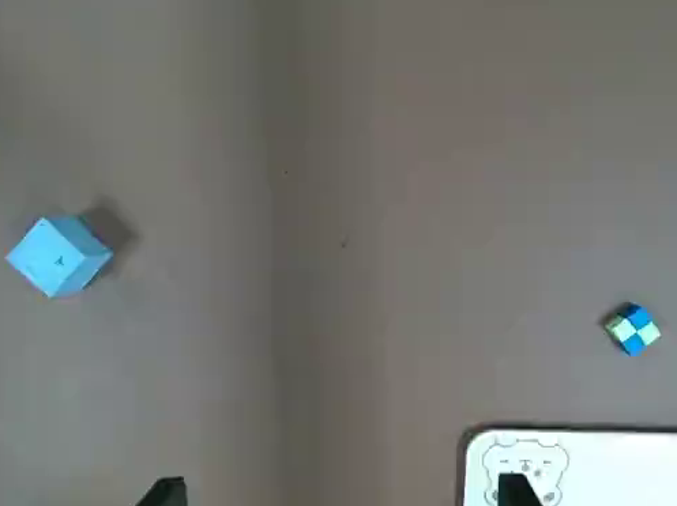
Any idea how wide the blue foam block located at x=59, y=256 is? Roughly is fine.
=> 8 centimetres
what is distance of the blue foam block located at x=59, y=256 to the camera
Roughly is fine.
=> 54 centimetres
